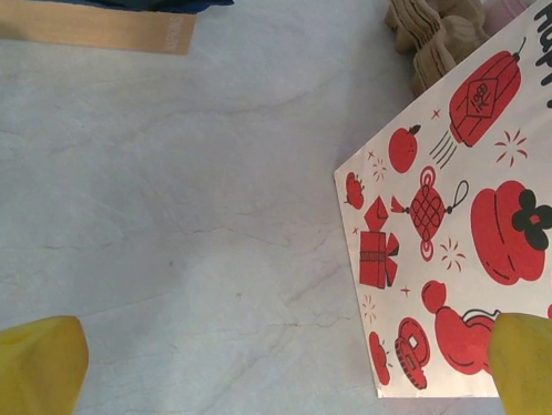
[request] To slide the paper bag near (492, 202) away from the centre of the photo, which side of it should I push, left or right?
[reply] left
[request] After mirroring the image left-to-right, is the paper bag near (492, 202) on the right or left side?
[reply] left
